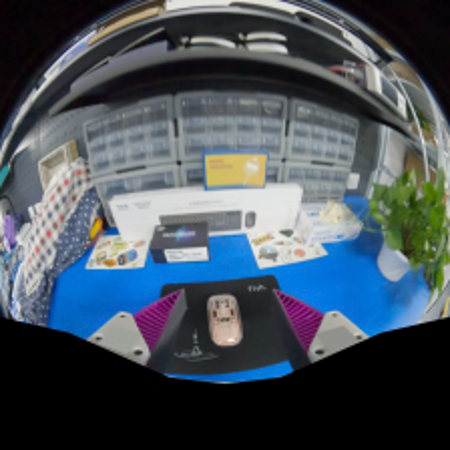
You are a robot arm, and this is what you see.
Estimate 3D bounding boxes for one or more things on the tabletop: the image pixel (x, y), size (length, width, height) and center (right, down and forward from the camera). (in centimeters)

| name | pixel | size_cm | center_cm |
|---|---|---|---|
| black box | [187, 242] | [14.2, 8.6, 5.6] | [-11.1, 5.3, 44.0] |

